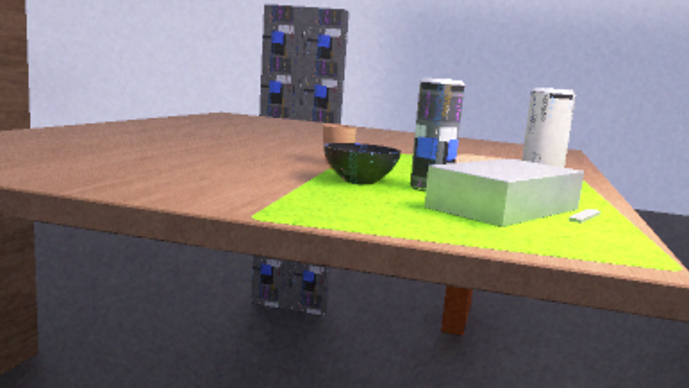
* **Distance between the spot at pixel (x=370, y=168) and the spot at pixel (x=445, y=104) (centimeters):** 11.5
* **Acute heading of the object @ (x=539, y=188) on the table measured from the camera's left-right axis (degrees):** 45
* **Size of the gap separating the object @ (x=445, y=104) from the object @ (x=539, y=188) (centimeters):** 3.7
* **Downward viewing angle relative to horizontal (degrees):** 11
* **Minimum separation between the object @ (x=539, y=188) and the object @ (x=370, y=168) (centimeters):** 8.9
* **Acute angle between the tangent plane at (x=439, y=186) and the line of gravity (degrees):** 0
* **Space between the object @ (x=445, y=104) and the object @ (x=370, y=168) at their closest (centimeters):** 1.5
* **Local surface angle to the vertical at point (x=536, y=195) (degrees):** 0
